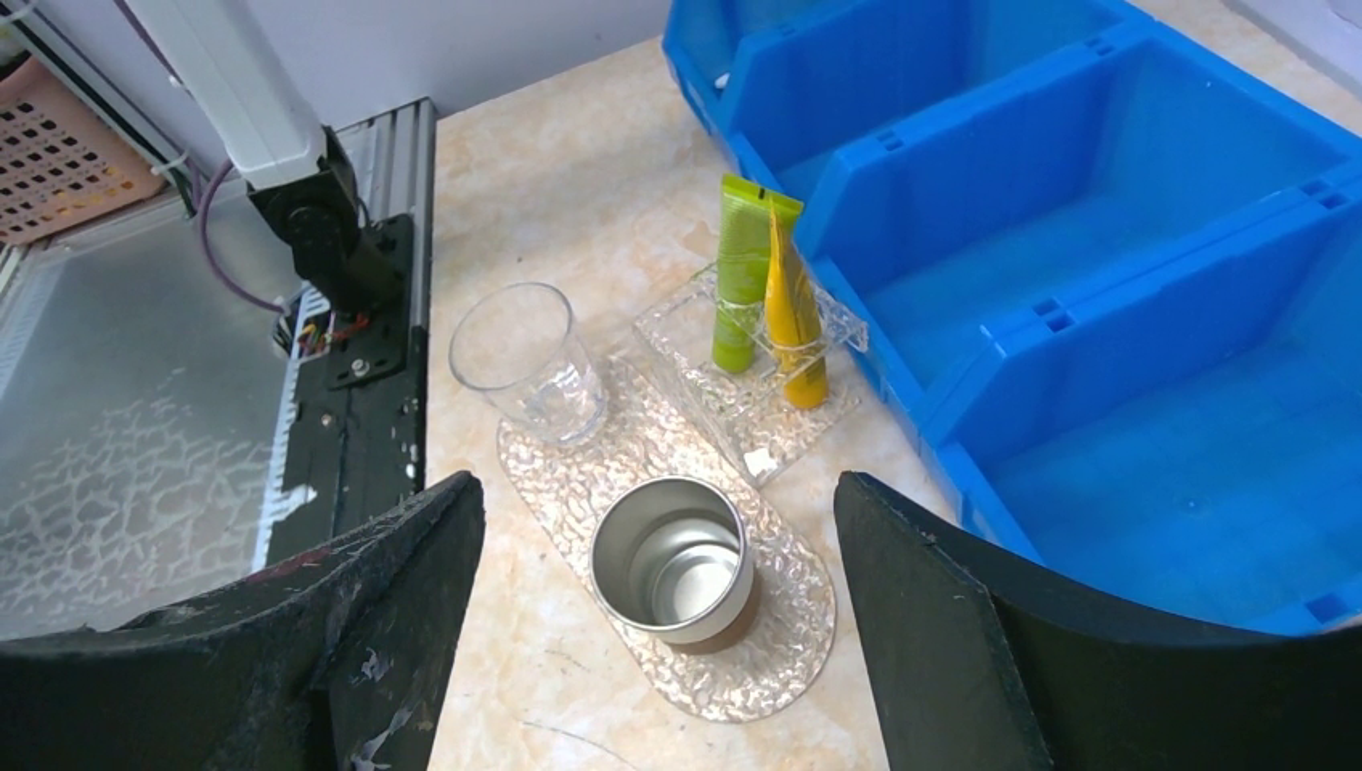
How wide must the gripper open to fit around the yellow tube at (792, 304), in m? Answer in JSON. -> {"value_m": 0.028}
